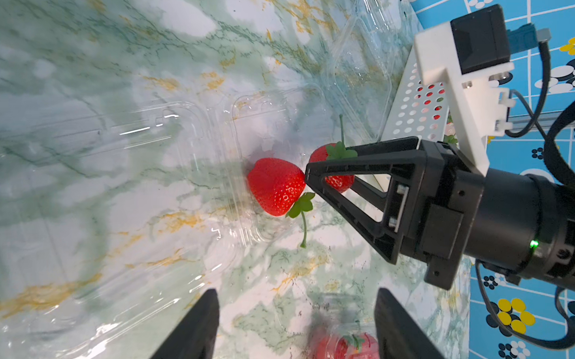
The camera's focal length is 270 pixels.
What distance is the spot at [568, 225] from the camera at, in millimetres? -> 146 mm, roughly.
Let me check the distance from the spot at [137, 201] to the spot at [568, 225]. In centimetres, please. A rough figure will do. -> The distance is about 24 cm.
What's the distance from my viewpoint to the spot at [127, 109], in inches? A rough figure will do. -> 6 in from the camera.
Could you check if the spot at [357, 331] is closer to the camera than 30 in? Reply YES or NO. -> YES.
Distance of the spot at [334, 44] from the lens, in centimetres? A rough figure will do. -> I'd estimate 29 cm.
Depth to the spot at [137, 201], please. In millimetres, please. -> I'd estimate 157 mm.
